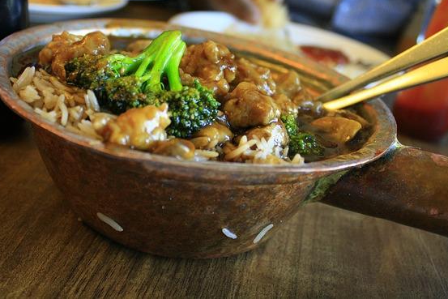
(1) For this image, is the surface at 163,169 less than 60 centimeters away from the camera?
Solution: Yes.
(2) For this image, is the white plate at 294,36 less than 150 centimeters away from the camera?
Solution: Yes.
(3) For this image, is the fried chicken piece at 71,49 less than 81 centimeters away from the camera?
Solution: Yes.
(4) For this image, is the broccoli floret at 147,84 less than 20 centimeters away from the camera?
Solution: No.
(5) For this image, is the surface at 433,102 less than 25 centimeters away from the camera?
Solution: No.
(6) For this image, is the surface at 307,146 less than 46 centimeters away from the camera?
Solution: Yes.
